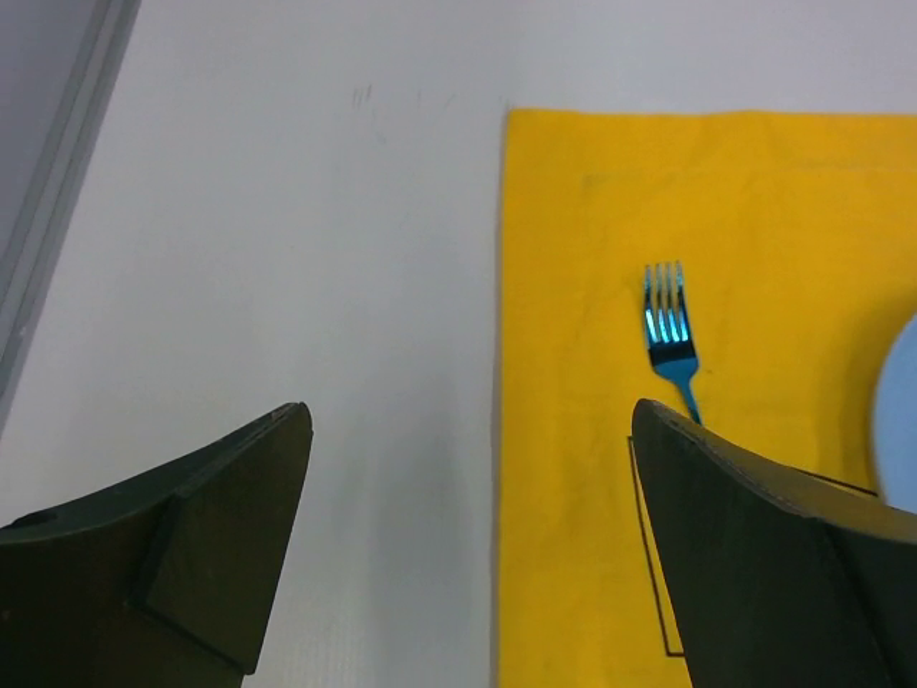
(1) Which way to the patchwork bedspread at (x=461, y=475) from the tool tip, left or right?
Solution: Not visible.
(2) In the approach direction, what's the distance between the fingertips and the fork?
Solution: 0.105 meters.
